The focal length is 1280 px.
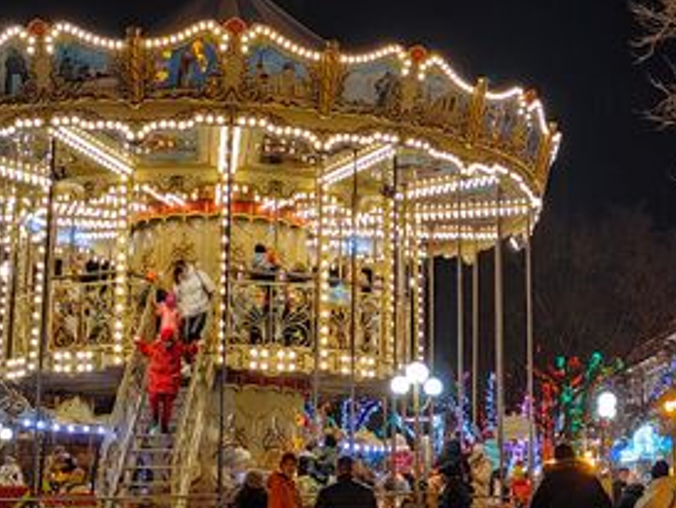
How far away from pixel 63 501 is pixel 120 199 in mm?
7834

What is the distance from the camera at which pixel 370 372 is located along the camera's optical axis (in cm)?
1979

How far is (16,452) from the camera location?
25817mm

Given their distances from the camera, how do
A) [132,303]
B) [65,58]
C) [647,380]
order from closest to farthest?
1. [65,58]
2. [132,303]
3. [647,380]

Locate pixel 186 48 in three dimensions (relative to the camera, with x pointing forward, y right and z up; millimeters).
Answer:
(16078, -1860, 2548)

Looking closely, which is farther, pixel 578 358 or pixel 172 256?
pixel 578 358

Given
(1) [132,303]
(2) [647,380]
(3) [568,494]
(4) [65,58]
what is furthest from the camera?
(2) [647,380]

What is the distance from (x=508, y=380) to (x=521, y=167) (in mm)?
31209

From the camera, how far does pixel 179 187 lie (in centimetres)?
1983

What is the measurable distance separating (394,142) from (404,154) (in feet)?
5.70

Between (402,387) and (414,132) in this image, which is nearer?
(414,132)

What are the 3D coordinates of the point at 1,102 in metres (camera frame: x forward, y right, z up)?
(16.36, -4.17, 1.88)

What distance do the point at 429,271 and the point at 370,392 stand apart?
514cm

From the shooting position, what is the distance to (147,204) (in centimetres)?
2008

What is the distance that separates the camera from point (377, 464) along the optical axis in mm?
25365

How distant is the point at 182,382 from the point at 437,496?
4258 millimetres

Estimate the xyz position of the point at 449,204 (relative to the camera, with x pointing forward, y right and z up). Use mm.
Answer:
(22327, 1947, 865)

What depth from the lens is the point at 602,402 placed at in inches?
988

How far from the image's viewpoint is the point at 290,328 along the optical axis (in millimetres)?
19044

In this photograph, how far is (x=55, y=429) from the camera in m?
21.7

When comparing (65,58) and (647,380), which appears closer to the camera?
(65,58)

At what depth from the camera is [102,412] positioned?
25.0 metres

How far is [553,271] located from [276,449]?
2634 centimetres
